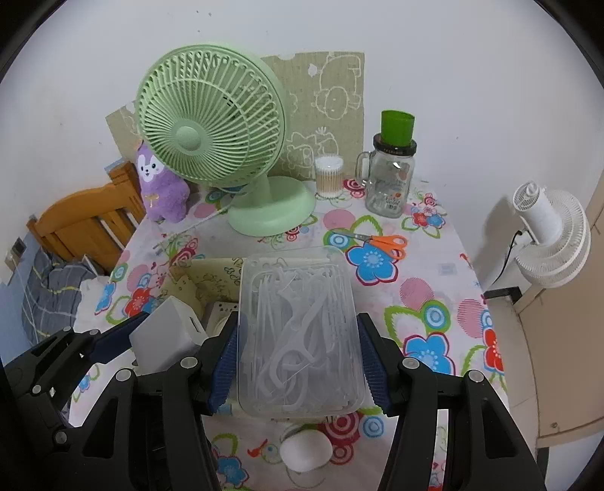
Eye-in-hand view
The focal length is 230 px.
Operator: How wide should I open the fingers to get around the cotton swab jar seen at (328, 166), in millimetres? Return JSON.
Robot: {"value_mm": 54}
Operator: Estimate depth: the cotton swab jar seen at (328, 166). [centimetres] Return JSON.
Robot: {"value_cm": 41.0}
